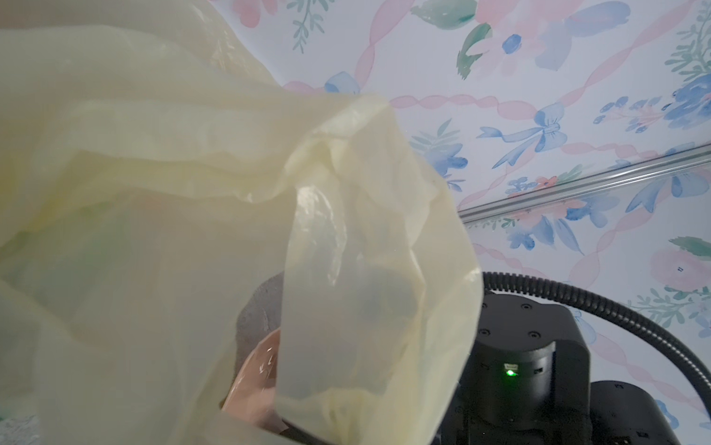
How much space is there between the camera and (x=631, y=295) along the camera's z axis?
2.387 feet

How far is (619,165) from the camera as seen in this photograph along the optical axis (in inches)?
31.39

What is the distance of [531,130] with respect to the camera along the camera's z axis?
679 mm

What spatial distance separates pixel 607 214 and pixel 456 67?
0.58 m

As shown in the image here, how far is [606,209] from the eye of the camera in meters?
0.82

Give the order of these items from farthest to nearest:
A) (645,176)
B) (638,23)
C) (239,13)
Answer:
(645,176)
(638,23)
(239,13)

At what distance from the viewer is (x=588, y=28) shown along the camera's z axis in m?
0.50

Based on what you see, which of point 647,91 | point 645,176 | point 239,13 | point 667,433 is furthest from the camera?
point 645,176

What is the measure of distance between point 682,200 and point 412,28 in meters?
0.76

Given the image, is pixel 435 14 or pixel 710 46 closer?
pixel 435 14

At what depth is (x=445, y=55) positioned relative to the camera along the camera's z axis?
1.694ft

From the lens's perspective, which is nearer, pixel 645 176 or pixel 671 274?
pixel 671 274

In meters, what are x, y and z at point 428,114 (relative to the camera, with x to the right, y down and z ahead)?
(0.139, -0.192, 0.621)

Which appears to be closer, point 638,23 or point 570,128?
point 638,23

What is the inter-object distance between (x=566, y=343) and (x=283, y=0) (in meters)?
0.46

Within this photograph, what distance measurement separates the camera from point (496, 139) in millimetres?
695

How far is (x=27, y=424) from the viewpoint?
6.51 inches

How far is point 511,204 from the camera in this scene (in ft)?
2.96

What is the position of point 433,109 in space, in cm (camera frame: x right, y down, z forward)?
(14.6, -19.7, 61.2)

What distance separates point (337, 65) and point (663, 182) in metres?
0.83

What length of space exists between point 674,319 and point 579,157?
381 millimetres

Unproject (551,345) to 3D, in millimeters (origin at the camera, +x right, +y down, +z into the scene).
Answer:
(105, 62, 168)

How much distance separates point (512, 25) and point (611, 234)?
587 millimetres
